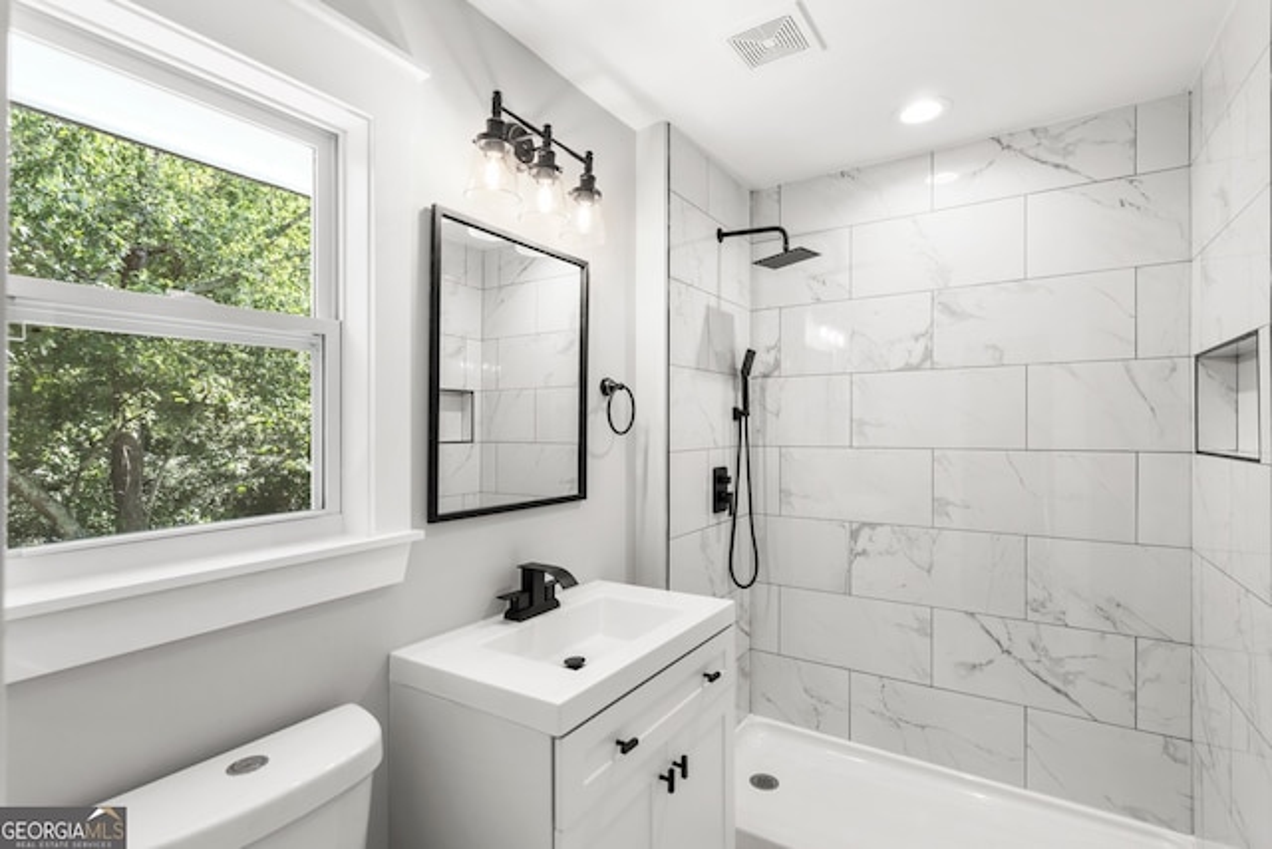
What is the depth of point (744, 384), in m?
2.700
